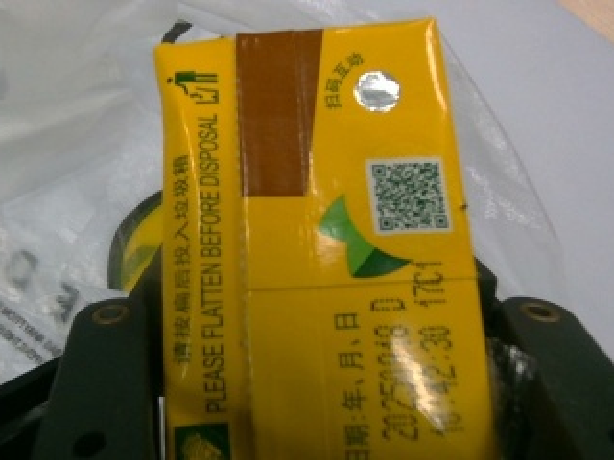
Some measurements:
Q: From where the camera stands, is the spot at pixel [294, 250] or the spot at pixel [31, 357] closer? Answer in a sentence.
A: Looking at the spot at pixel [294, 250] and the spot at pixel [31, 357], the camera sits closer to the spot at pixel [294, 250].
Q: Find the carton and give the pixel. If it isn't there, say absent.
A: [323, 238]
